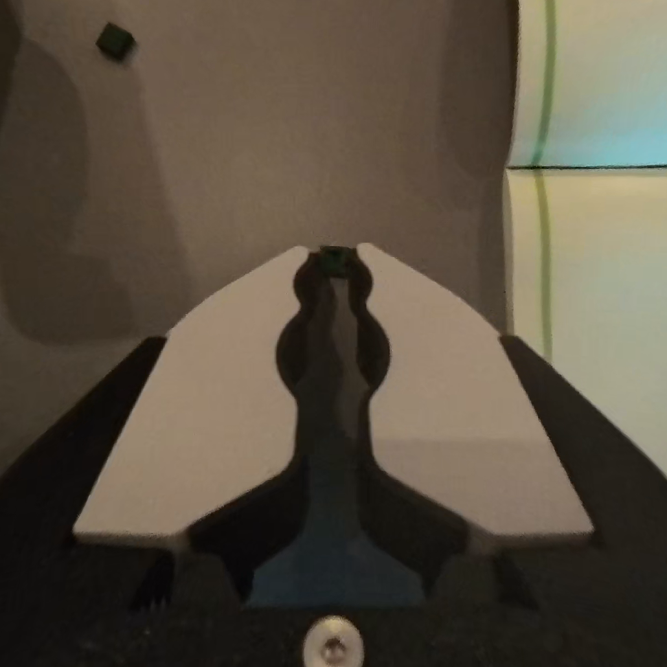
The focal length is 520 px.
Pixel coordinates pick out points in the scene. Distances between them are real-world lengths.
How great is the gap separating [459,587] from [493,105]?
131 mm

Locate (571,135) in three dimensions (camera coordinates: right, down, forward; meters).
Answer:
(0.062, -0.053, 0.133)

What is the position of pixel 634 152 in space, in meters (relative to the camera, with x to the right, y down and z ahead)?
(0.080, -0.049, 0.135)

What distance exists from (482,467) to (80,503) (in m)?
0.053

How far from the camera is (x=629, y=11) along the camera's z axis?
124 mm

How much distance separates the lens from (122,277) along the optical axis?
148 mm

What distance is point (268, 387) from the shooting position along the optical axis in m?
0.086

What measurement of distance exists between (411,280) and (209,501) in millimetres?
62

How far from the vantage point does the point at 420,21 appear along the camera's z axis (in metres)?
0.147

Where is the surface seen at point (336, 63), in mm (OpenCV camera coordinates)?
(1, -81, 148)

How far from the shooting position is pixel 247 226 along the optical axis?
0.147 metres

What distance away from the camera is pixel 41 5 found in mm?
152

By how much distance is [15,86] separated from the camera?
0.151 meters

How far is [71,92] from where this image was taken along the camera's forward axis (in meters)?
0.151

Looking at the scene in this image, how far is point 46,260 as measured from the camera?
149 mm
